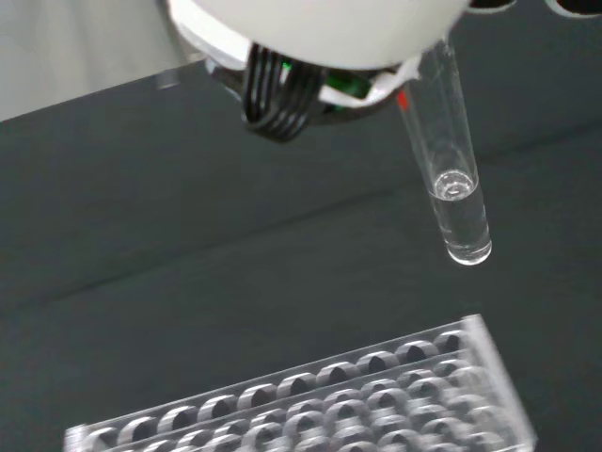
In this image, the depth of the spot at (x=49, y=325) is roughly 498 mm.
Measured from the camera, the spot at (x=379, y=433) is 381 mm away.
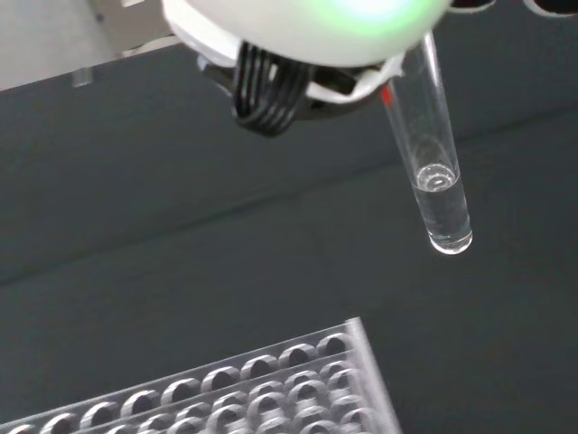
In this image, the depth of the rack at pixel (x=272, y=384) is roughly 376 mm.
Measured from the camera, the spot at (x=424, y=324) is 423 mm away.
